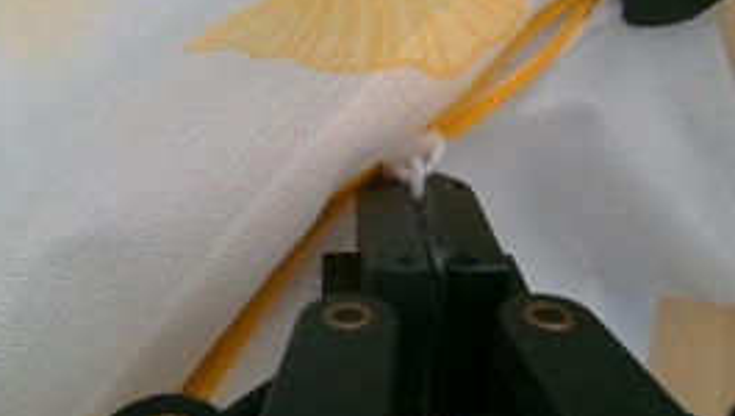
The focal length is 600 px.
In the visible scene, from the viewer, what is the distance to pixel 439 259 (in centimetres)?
8.4

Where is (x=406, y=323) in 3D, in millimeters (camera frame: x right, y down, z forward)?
(5, 15, 80)

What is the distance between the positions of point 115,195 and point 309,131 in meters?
0.031

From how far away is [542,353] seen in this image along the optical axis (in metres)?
0.065

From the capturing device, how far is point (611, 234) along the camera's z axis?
17.1cm

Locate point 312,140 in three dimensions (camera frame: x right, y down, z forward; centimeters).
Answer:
(-0.9, -1.1, 9.8)

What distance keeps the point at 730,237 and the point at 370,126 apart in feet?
0.388

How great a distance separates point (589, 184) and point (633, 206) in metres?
0.013

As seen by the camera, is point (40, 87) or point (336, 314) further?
point (40, 87)

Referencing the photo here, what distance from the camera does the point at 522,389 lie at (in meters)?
0.064

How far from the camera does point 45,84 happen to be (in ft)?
0.404

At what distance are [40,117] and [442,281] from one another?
0.090m

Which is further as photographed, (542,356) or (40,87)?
(40,87)

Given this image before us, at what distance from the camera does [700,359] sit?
0.582 ft

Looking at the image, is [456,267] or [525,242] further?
[525,242]

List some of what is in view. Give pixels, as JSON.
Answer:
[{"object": "orange zipper", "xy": [483, 90]}]

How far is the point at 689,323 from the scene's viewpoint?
0.591 ft

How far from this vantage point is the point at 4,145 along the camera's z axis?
115mm
